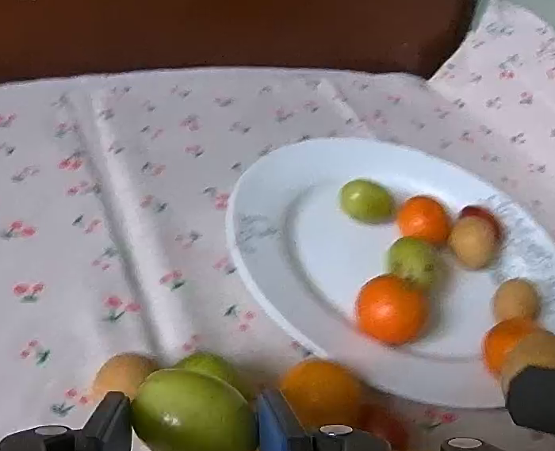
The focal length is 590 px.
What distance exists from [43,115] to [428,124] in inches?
11.54

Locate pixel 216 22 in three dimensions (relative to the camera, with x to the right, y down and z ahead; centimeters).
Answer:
(-4.3, -15.2, 42.4)

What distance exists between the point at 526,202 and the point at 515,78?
123mm

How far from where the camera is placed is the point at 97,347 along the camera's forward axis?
0.767 feet

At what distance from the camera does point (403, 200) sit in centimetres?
35.8

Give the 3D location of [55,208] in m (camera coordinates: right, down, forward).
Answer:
(-0.116, -0.010, 0.296)

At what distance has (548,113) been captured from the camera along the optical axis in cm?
44.0

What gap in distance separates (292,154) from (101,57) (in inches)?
6.57

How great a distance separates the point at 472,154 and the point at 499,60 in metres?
0.104

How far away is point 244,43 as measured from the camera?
44.6 cm

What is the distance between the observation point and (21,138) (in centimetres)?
33.8

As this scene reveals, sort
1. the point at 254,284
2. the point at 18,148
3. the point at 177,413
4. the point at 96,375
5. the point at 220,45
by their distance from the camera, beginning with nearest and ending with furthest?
the point at 177,413
the point at 96,375
the point at 254,284
the point at 18,148
the point at 220,45

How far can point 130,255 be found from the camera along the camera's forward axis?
28.1 centimetres

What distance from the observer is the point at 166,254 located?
0.286 m

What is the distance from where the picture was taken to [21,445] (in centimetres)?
8.8

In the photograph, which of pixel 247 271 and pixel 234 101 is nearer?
pixel 247 271

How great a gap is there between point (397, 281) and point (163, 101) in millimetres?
221

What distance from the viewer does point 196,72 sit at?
1.435 ft

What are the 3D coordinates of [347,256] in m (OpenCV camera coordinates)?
(0.037, 0.016, 0.306)

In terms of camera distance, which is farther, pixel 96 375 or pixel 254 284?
pixel 254 284

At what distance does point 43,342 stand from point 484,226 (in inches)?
9.21

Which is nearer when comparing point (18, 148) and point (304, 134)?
point (18, 148)

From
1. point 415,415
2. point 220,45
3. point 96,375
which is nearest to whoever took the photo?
point 96,375
